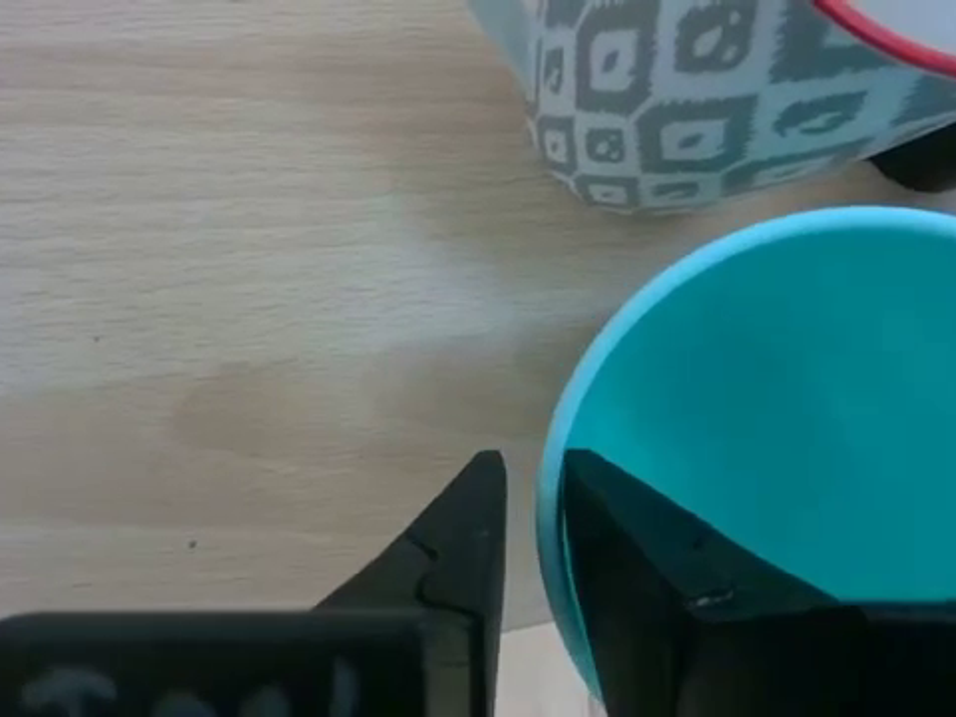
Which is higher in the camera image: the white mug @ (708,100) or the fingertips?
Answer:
the white mug @ (708,100)
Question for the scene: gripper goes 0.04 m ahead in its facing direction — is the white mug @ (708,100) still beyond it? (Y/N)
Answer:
N
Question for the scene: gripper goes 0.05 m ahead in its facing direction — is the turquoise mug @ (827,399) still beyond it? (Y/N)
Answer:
N
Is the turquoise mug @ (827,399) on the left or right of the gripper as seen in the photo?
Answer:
right
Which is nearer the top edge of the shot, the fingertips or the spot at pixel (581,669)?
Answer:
the fingertips
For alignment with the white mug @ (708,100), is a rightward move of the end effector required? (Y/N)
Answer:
Y
